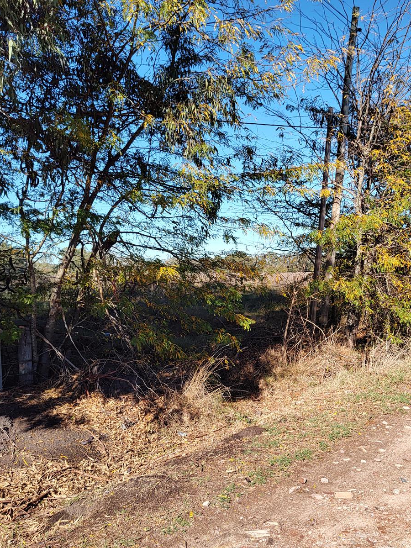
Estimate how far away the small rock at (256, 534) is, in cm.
330.1
